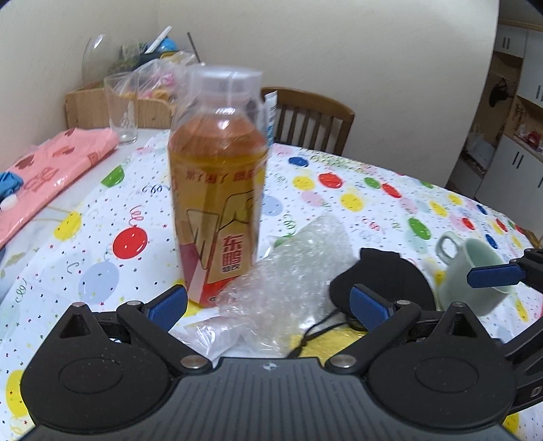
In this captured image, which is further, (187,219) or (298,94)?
(298,94)

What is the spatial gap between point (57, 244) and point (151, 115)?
1.288 feet

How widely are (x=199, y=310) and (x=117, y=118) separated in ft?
1.395

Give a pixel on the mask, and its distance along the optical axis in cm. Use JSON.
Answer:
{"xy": [384, 275], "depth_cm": 22.5}

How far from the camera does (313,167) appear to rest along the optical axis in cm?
45.9

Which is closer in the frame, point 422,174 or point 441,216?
point 441,216

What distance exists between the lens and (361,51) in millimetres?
857

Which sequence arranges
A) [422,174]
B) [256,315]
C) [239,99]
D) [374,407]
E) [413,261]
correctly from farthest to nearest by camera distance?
[422,174] > [413,261] > [256,315] > [239,99] > [374,407]

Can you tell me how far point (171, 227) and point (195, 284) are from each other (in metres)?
0.119

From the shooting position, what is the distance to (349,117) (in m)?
0.950

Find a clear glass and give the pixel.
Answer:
[120, 109]

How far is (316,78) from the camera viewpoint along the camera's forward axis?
0.960 m

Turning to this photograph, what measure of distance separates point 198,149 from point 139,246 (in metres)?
0.176

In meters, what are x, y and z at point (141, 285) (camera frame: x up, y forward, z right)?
(-0.057, 0.219, -0.124)

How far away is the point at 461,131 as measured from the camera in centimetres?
100.4

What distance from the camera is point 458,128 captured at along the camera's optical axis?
100.0cm

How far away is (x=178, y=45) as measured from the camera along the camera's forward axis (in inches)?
33.69

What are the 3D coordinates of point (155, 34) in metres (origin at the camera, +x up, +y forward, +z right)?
(0.844, 0.794, -0.499)

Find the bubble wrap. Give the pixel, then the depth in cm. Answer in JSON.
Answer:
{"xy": [292, 271], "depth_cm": 20.2}

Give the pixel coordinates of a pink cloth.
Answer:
(51, 170)

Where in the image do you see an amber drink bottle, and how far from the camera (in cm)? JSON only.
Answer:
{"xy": [217, 190], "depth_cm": 14.3}

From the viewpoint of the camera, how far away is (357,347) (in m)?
0.066
